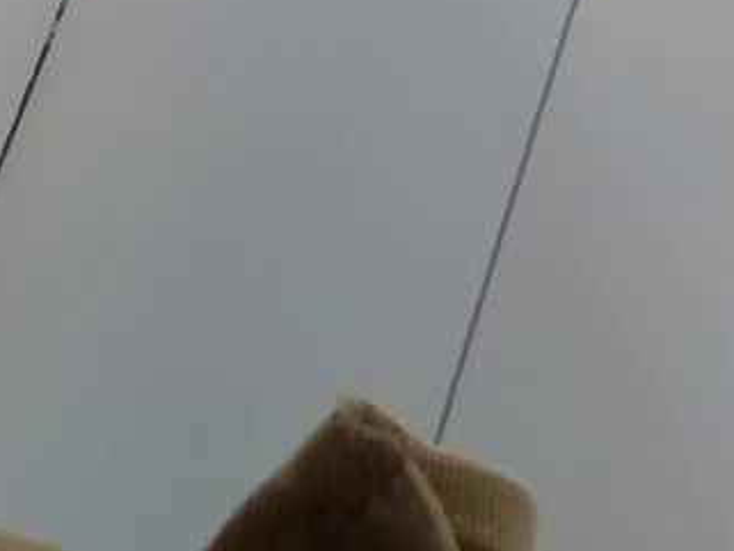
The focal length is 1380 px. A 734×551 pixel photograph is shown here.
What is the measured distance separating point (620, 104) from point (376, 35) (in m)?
0.164

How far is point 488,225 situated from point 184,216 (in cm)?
20.0

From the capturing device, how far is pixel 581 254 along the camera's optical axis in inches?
28.72

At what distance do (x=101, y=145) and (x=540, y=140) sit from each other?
0.973 feet

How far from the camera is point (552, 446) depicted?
0.690 meters

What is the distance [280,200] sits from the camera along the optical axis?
821mm

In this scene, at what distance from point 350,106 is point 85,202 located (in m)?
0.187

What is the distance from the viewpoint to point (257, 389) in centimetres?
77.0

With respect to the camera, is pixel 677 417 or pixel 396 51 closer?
pixel 677 417

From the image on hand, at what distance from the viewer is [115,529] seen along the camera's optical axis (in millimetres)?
774

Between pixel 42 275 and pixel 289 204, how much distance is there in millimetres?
175

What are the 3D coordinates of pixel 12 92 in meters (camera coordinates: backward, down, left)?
(-0.929, -0.122, 0.237)

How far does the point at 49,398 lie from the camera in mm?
832

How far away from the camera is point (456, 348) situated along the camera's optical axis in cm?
73.2

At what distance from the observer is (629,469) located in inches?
26.38

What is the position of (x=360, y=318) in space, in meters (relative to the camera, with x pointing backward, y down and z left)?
(-0.761, 0.024, 0.004)

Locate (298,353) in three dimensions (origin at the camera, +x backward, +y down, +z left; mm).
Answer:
(-768, 43, 38)

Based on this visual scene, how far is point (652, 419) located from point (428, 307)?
13.7cm

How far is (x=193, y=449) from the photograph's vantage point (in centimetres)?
77.3

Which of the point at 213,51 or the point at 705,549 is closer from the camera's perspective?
the point at 705,549

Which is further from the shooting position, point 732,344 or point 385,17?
point 385,17
